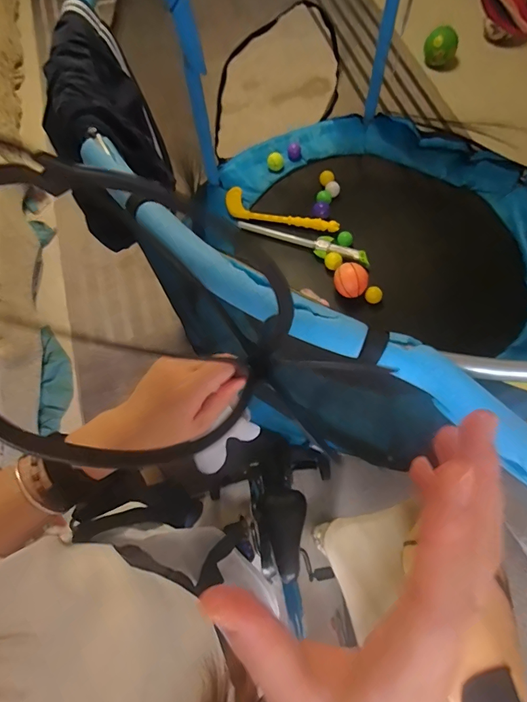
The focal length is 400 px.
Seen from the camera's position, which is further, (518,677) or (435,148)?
(435,148)

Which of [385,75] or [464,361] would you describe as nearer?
[464,361]

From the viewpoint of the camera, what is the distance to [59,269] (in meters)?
1.782

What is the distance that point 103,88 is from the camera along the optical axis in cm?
67.1

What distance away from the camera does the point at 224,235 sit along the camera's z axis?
1.490 m

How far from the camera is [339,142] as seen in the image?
1563mm

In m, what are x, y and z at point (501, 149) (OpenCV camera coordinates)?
(0.894, -0.756, 1.494)

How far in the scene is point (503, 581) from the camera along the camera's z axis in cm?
54.5

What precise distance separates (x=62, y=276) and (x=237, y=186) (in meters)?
0.901

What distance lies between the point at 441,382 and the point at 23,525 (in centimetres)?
42.0

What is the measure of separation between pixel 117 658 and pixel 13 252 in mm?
1780

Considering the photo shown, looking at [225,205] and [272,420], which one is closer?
[272,420]

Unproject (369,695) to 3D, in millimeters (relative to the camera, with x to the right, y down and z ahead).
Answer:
(38, 123, 142)

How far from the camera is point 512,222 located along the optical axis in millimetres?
1357

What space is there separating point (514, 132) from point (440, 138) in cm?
25.6

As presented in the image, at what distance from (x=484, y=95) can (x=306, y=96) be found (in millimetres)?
1033

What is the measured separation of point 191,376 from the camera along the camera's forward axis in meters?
0.348

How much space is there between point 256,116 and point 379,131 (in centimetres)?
75.3

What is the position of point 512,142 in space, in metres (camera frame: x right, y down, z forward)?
(0.930, -0.779, 1.486)

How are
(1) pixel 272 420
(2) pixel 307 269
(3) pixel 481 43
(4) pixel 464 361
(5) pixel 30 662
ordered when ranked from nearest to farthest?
(5) pixel 30 662 → (4) pixel 464 361 → (1) pixel 272 420 → (2) pixel 307 269 → (3) pixel 481 43

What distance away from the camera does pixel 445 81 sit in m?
2.161

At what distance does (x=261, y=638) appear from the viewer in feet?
0.466

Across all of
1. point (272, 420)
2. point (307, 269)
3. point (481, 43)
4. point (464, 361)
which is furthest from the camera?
point (481, 43)
